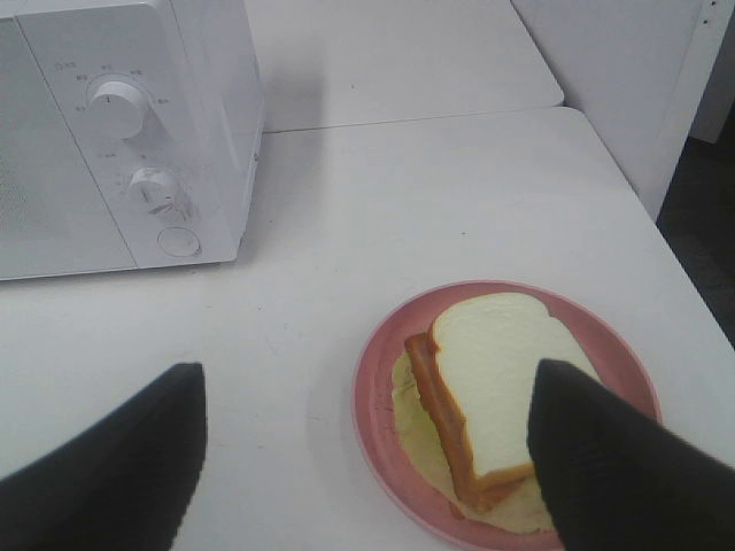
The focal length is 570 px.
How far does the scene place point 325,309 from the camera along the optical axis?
0.508 m

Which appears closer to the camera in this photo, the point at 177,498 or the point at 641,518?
the point at 641,518

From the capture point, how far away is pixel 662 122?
1.810ft

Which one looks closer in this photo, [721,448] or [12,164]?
[721,448]

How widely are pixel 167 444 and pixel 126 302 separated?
1.553ft

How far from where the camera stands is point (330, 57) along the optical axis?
86.0cm

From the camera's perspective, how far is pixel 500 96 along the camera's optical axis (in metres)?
0.748

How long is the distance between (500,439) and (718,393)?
0.191m

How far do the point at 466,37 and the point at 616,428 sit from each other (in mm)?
873

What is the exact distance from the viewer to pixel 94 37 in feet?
1.274

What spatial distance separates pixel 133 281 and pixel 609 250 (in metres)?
0.450

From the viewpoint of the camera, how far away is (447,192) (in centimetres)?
61.8

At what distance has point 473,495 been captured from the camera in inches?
13.84

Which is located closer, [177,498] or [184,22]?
[177,498]

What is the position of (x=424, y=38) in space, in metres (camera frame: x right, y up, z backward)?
(0.087, 0.331, -0.886)

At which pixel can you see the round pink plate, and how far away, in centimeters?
(364,402), 41.9 centimeters

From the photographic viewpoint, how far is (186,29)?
0.436 meters

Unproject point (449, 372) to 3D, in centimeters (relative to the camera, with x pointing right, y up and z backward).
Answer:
(5.6, -8.1, -39.2)

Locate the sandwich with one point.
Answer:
(500,385)
